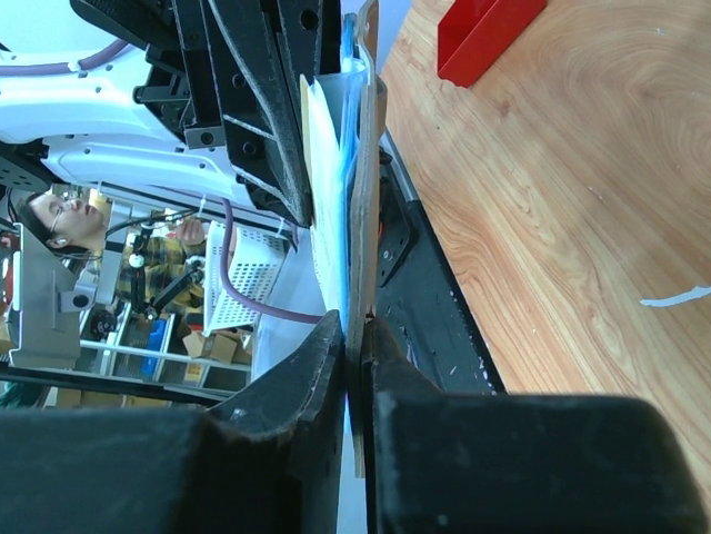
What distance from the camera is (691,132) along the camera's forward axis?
0.211 meters

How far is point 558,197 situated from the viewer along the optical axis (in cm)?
28.3

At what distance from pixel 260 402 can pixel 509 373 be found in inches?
9.39

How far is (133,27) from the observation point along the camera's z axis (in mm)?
269

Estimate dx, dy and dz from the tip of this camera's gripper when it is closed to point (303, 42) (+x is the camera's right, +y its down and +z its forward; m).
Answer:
(-0.020, -0.104, 0.035)

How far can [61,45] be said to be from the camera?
2.120ft

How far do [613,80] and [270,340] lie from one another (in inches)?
29.43

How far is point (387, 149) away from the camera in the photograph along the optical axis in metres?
0.569

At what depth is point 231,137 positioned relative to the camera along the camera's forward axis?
22.2cm

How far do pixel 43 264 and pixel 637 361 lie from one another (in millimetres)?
833

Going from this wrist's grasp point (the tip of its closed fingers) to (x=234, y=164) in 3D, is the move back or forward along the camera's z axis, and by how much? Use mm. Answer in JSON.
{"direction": "forward", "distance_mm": 75}

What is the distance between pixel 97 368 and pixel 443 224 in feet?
14.284

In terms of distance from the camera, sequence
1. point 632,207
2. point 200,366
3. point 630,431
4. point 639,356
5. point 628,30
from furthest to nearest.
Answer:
point 200,366, point 628,30, point 632,207, point 639,356, point 630,431

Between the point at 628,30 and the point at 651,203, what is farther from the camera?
the point at 628,30

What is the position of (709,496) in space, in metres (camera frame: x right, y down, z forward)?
(0.132, 0.086, 0.171)

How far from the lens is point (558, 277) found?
26.8 centimetres

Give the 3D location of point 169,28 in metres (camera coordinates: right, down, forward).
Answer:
(-0.105, -0.134, 0.271)

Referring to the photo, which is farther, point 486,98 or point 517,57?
point 486,98

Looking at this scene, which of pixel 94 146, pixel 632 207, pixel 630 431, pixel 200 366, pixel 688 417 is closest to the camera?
pixel 630 431

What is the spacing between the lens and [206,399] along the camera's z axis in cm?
400.8

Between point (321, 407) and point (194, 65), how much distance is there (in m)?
0.193

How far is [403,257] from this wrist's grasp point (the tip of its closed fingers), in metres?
0.308

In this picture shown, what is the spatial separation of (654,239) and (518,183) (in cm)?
11.9

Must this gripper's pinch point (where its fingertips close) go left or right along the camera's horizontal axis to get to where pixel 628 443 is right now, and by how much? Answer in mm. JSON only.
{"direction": "right", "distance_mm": 18}

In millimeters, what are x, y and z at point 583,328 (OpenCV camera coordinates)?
(119, 32, 243)

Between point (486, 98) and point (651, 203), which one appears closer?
point (651, 203)

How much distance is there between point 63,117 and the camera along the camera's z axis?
0.381 meters
